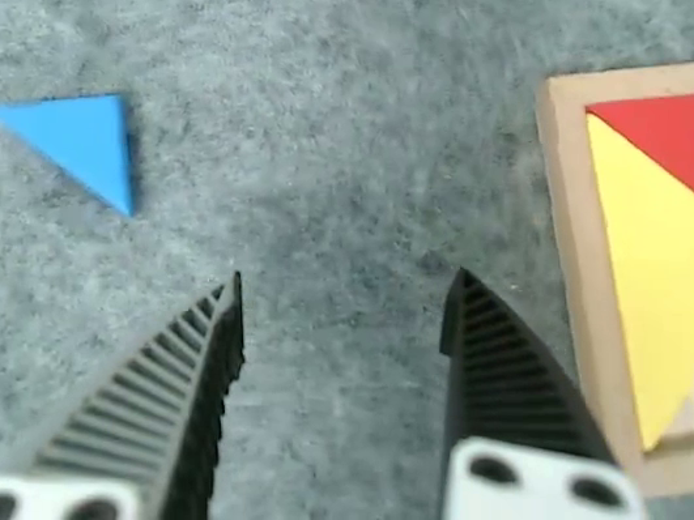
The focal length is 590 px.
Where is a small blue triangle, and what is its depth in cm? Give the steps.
Location: (80, 143)
Endpoints: (58, 165), (110, 96)
Size in the image = √((110 - 58)² + (165 - 96)²) = 86 px
True size ≈ 2.2 cm
Distance from the camera = focal length · true size / size in the image = 590 · 2.2 / 86 = 15.1 cm
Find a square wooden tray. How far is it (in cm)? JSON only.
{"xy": [562, 221], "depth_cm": 15.9}
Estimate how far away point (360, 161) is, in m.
0.16
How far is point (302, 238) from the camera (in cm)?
15.8
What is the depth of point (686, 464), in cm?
14.9
